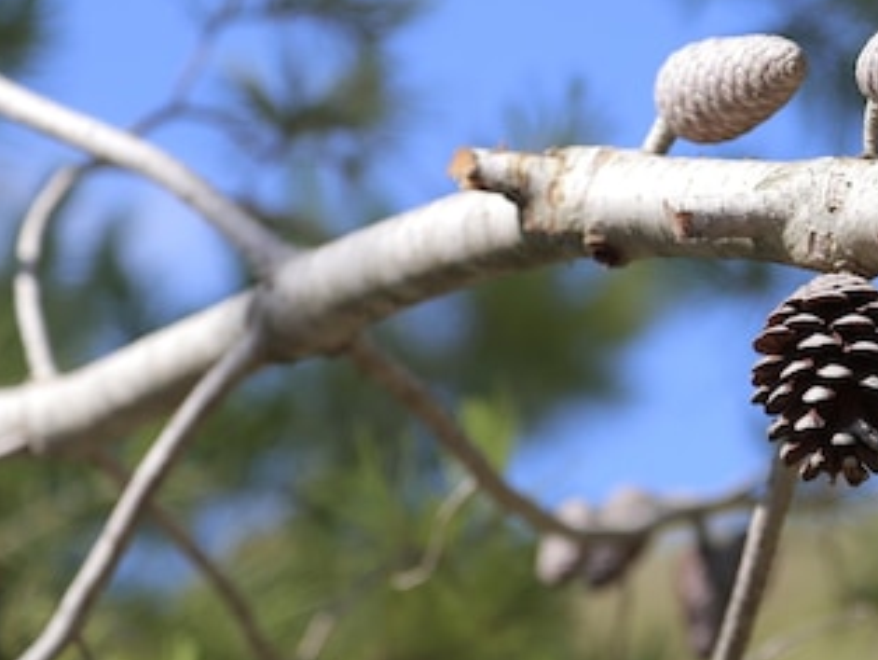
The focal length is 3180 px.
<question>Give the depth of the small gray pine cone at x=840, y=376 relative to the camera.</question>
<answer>Roughly 80.6 cm from the viewpoint.</answer>
